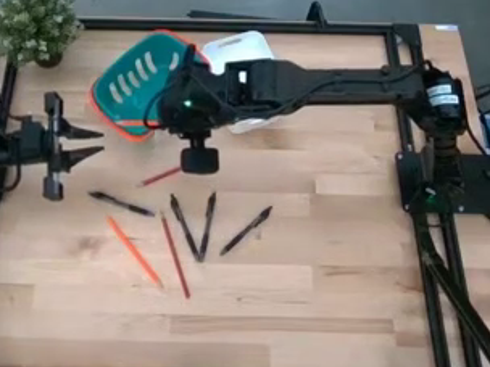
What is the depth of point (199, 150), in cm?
81.8
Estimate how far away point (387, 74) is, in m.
0.674
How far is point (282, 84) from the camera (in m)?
0.685
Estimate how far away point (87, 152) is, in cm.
85.9
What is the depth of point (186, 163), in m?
0.811
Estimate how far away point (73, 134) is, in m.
0.869
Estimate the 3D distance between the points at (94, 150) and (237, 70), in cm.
29.3
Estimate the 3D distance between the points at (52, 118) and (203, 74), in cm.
31.7
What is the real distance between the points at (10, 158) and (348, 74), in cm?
55.3
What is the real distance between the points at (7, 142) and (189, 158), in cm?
30.6
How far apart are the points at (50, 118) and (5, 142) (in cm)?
8.4
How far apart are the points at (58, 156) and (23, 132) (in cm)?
7.3
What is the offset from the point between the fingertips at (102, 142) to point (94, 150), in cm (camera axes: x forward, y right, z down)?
-1.2, -1.1, 1.3
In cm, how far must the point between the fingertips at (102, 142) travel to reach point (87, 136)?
2.7
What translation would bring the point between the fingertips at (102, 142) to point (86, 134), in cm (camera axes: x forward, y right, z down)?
-0.4, -2.6, -1.4
